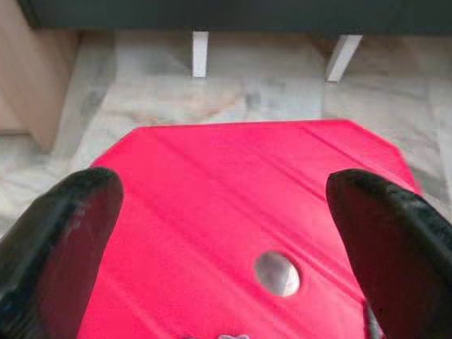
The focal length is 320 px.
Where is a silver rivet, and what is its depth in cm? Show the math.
Pixel: (278, 272)
Endpoints: (260, 257), (295, 292)
Size in pixels = sqrt((295 - 260)^2 + (292 - 257)^2) = 49 px
Actual size ≈ 3.1 cm
Distance = focal length * actual size / size in pixels = 320 * 3.1 / 49 = 20.2 cm
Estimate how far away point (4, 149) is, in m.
0.789
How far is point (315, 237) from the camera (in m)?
0.229
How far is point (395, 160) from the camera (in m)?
0.281
